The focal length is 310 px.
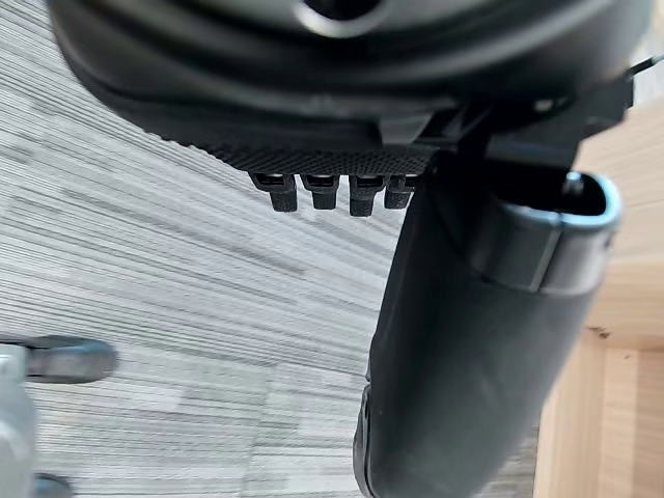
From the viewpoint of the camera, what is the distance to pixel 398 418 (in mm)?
64

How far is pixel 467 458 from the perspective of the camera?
0.062 metres

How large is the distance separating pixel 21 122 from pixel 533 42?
2.285 feet

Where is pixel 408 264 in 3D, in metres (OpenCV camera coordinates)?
(0.012, 0.000, 0.058)

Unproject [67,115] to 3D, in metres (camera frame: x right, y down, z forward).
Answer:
(-0.448, -0.239, 0.496)

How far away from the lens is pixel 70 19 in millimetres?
39

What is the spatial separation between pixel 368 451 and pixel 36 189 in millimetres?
635

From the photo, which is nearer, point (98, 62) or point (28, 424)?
point (98, 62)

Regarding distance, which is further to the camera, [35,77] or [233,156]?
[35,77]

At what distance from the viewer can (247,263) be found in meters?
0.628

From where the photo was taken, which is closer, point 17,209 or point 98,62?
point 98,62

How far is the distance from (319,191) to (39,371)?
0.550m

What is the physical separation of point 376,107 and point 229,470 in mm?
701

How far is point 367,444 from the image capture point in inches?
3.01

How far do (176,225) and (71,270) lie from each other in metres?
0.166

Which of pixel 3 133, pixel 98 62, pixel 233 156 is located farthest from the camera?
pixel 3 133

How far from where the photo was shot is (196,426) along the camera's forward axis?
55.1 centimetres

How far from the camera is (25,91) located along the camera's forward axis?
469 mm

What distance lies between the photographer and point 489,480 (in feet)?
0.227

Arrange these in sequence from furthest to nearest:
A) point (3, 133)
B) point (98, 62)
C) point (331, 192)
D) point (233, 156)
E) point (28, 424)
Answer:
point (3, 133) > point (28, 424) > point (331, 192) > point (233, 156) > point (98, 62)

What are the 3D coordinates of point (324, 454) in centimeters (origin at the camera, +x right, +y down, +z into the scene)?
(-4.7, 42.0, 68.1)

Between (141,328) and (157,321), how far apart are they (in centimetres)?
2.4

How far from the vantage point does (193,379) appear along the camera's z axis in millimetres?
555
